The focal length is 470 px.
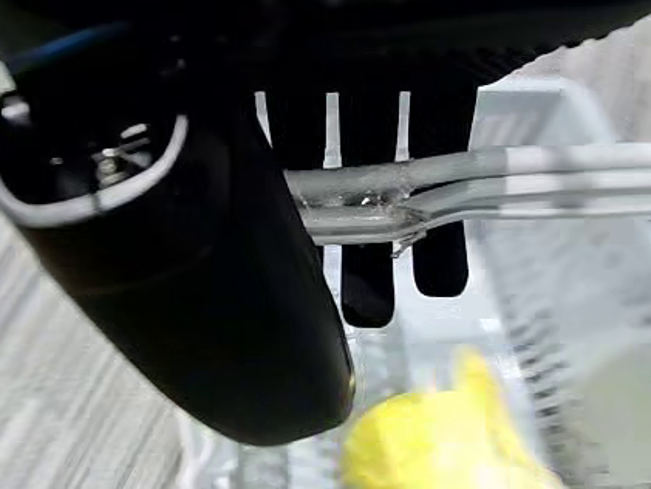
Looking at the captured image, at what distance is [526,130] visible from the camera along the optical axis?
35.5 cm

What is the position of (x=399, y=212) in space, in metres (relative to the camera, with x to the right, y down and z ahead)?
(0.017, -0.007, 0.106)

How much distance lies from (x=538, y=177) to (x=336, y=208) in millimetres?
46

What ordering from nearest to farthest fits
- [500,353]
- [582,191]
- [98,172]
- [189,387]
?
[98,172]
[189,387]
[582,191]
[500,353]

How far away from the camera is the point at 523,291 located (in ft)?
1.257

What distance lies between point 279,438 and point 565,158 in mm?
84

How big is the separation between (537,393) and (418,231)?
1.083 ft

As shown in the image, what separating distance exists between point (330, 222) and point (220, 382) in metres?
0.044

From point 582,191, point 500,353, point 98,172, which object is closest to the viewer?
point 98,172

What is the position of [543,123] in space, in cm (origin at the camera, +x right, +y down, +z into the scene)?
(16.4, -9.2, 34.6)

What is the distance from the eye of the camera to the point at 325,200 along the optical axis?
10.4cm

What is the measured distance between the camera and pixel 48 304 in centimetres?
80.5

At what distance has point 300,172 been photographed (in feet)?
0.349

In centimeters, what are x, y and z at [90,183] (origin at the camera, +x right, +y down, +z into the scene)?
(-2.7, -0.7, 5.4)

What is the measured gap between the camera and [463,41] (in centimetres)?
6.0

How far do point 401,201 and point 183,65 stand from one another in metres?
0.061

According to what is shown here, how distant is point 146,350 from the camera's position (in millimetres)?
69

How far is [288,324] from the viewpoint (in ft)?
0.241

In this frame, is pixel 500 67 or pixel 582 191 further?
pixel 582 191

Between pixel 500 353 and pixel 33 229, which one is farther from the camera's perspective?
pixel 500 353

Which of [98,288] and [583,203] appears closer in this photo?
[98,288]

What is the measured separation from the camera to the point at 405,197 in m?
0.104

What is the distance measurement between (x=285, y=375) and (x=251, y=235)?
2.7cm
